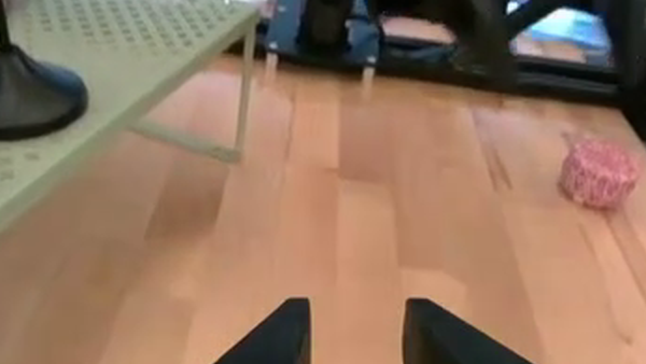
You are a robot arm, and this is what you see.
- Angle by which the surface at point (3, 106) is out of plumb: 60°
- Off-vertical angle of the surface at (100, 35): 89°
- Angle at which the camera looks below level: 36°
